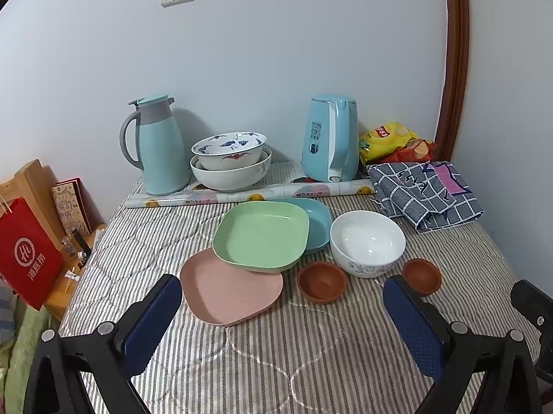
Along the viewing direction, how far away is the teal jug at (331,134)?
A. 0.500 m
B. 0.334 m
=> A. 0.500 m
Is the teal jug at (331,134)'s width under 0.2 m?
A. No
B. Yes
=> B. Yes
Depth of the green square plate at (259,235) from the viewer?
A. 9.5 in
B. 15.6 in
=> B. 15.6 in
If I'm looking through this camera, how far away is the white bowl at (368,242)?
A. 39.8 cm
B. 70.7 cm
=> A. 39.8 cm
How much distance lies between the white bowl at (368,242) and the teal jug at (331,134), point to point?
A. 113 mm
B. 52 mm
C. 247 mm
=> C. 247 mm
